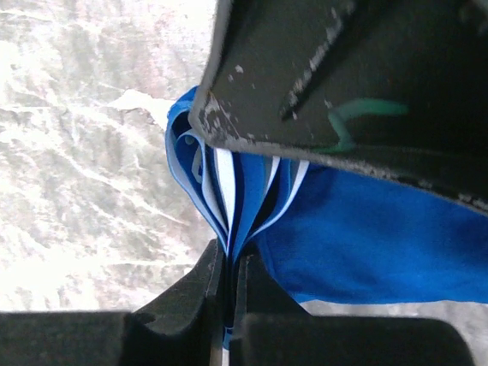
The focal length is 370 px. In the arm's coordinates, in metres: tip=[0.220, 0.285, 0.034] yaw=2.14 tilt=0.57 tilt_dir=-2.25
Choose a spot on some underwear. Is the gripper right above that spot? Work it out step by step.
Underwear: at (410, 235)
Where the gripper would land: (247, 226)
Gap right in the picture ≈ 0.068 m
Gap up in the picture ≈ 0.006 m, ignoring height (the point only appears below the landing spot because of the viewpoint)
Picture right, in the arm's axes = (cos(yaw), sin(yaw)) = (cos(2.14), sin(2.14)) = (-0.539, 0.842)
Picture up, in the arm's axes = (-sin(yaw), cos(yaw)) = (-0.842, -0.539)
Move = gap right × picture right + gap up × picture up = 0.068 × (-0.539, 0.842) + 0.006 × (-0.842, -0.539) = (-0.042, 0.054) m
New position = tip + move = (0.220, 0.285) + (-0.042, 0.054) = (0.178, 0.339) m
Distance to move = √((-0.042)² + 0.054²) = 0.068 m
Lined up (within 0.02 m)? 0.068 ≥ 0.02, so no
